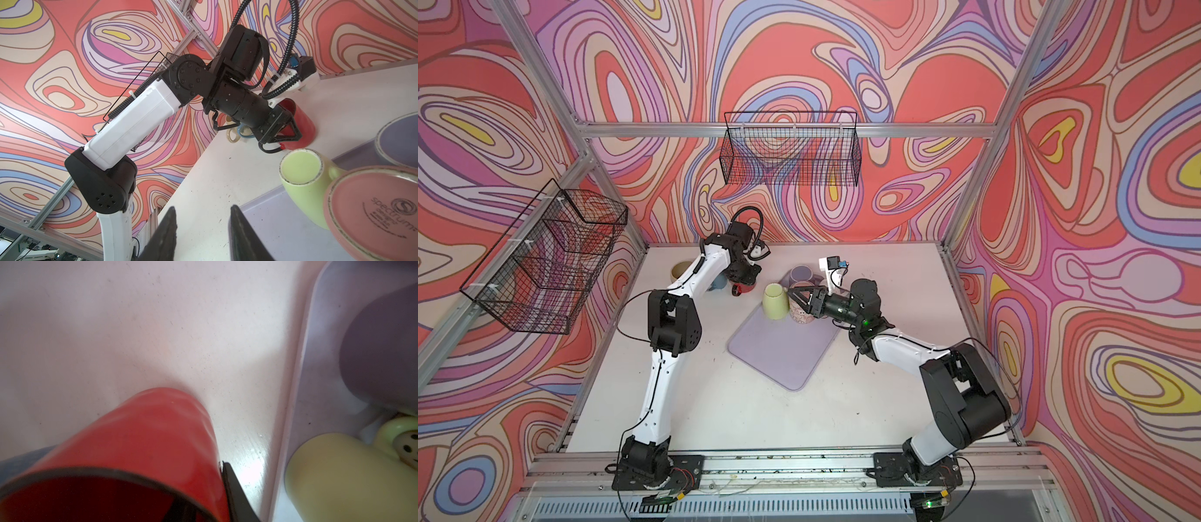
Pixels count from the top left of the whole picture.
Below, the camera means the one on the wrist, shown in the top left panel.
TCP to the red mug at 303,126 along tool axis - 21.4 cm.
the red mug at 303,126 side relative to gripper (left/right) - Right.
